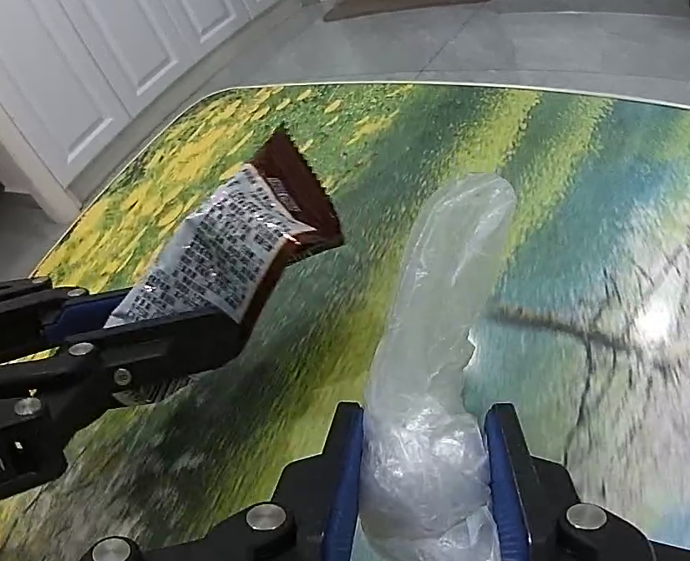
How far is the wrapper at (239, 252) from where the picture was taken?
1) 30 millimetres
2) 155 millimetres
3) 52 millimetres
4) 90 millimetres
2
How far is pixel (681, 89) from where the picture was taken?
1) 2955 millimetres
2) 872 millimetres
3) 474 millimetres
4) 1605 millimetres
2
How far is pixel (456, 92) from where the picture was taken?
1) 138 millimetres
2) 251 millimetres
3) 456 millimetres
2
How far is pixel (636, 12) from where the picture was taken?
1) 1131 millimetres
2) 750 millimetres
1
